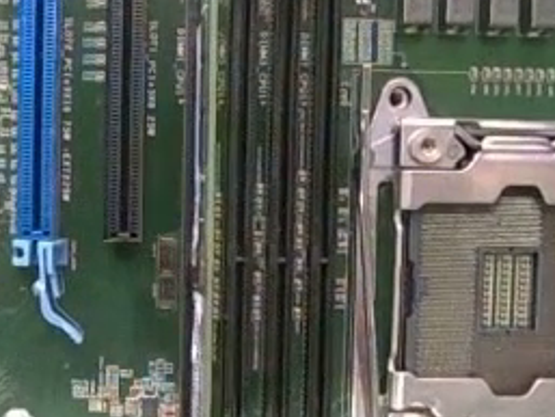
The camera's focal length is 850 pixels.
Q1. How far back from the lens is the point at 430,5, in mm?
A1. 215 mm

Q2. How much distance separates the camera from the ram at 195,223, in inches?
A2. 8.2 in

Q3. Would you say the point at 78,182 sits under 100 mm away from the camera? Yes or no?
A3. No

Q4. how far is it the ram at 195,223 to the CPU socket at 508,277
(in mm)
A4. 79 mm

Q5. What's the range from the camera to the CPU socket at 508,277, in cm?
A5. 21.8 cm

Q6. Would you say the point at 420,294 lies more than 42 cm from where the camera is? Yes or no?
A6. No

